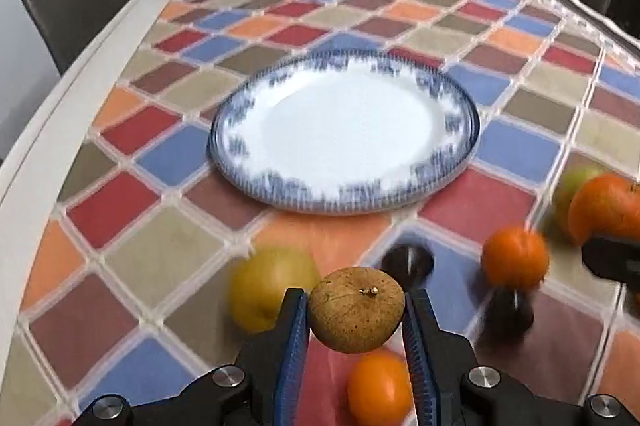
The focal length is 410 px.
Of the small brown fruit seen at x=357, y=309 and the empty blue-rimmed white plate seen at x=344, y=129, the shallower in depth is the small brown fruit.
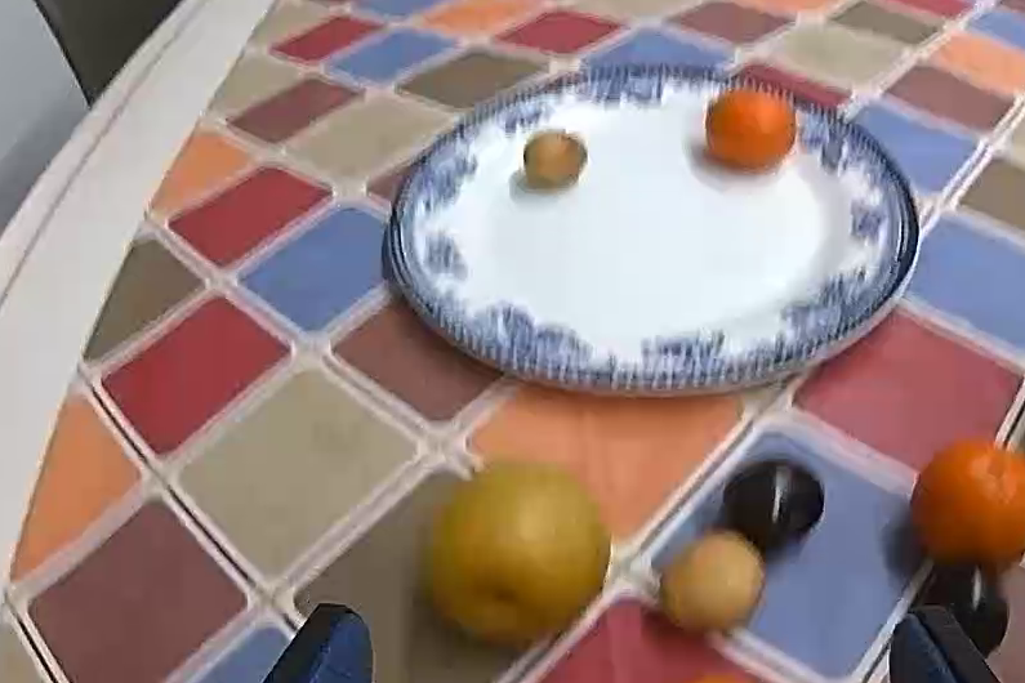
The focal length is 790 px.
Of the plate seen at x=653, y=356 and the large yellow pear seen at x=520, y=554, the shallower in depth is the large yellow pear.
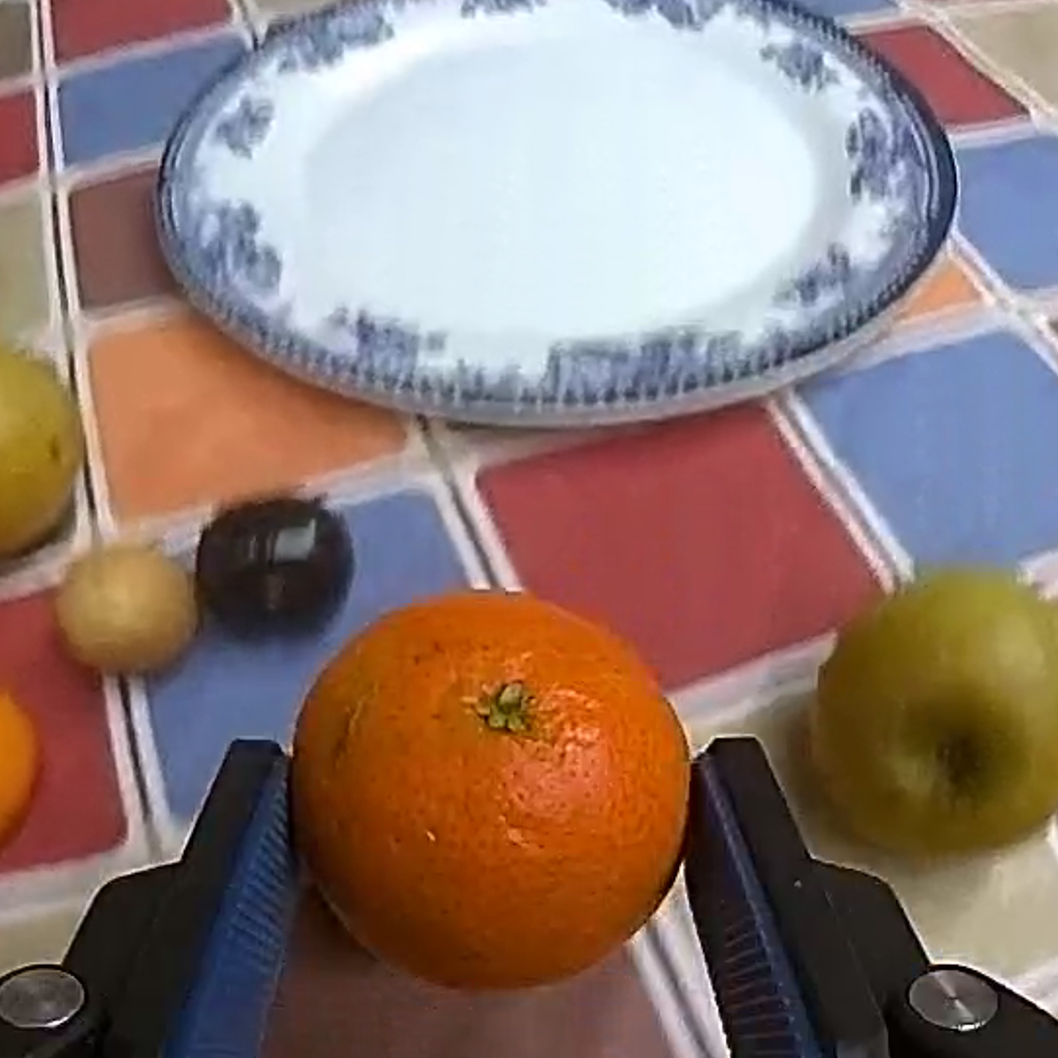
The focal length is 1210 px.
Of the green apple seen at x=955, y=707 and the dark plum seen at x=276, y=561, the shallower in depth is the green apple.
